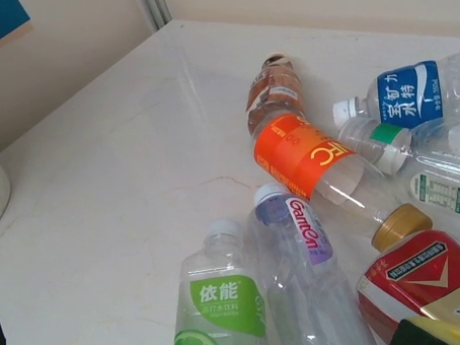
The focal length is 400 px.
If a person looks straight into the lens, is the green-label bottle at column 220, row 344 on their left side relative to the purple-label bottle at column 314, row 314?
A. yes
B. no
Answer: B.
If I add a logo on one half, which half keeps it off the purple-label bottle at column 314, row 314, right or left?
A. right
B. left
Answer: B.
